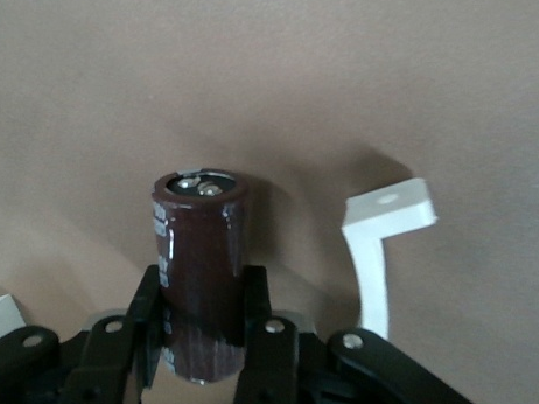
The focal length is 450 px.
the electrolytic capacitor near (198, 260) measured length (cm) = 6.5
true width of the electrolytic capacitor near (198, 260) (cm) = 2.5
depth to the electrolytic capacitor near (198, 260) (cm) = 13.0
